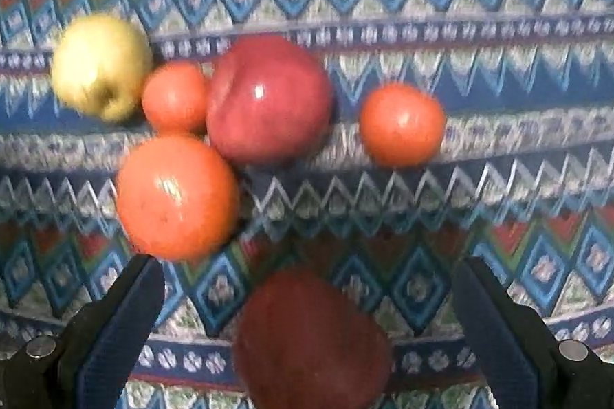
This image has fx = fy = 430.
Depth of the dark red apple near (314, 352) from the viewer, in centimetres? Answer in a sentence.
The depth of the dark red apple near (314, 352) is 14.2 cm.
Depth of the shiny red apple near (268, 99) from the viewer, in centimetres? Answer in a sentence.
The depth of the shiny red apple near (268, 99) is 19.9 cm.
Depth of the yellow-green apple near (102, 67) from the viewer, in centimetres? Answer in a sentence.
The depth of the yellow-green apple near (102, 67) is 22.4 cm.
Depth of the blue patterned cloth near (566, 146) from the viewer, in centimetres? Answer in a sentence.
The depth of the blue patterned cloth near (566, 146) is 22.7 cm.
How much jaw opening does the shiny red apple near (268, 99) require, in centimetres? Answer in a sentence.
The span of the shiny red apple near (268, 99) from edge to edge is 6.7 cm.
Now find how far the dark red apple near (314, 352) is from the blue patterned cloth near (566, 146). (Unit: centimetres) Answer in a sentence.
Taking depth into account, the blue patterned cloth near (566, 146) and the dark red apple near (314, 352) are 19.3 cm apart.
